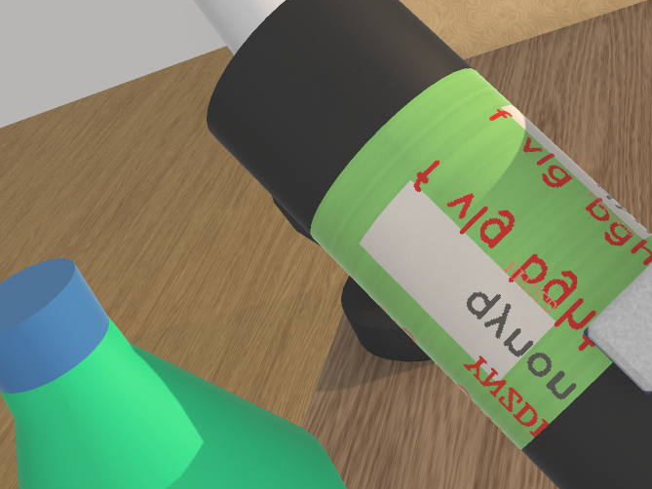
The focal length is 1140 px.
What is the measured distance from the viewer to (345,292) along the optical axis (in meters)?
0.786

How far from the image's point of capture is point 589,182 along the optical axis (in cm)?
27.3

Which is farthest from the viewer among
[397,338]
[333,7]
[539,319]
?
[397,338]

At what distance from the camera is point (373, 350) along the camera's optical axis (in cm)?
75.8

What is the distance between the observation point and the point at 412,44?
27.7 centimetres

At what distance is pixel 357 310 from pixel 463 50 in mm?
482

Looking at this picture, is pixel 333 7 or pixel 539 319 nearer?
pixel 539 319

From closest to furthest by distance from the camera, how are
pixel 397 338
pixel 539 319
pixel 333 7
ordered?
pixel 539 319 → pixel 333 7 → pixel 397 338

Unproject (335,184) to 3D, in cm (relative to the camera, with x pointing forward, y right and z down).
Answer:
(27.2, 0.2, -1.4)

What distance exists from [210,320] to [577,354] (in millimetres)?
2752

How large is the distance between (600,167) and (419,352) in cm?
23.0

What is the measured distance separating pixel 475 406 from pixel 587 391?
16.96 inches

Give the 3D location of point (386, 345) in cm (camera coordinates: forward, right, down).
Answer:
(74.2, 3.9, 6.6)

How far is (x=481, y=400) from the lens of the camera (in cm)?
27.2

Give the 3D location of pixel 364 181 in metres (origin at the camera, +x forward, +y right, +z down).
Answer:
(0.268, 0.009, -0.015)

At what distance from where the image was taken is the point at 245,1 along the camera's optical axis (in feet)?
2.165

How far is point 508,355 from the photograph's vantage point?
10.18 inches

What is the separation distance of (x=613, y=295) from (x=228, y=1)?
17.86 inches

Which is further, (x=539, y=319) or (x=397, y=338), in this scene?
(x=397, y=338)

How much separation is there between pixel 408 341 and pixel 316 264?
7.407 ft

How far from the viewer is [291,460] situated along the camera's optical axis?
28.1cm

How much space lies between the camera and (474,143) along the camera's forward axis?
26.5cm
